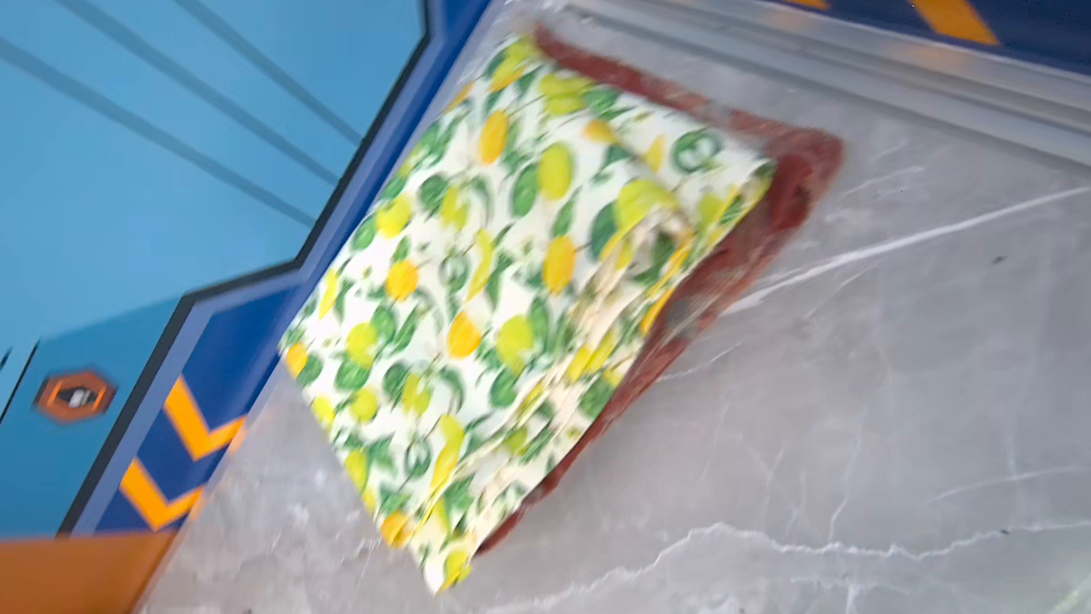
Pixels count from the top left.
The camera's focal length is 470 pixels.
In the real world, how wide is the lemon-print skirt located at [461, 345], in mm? 219 millimeters
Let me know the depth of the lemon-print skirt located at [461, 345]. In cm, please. 23.5 centimeters
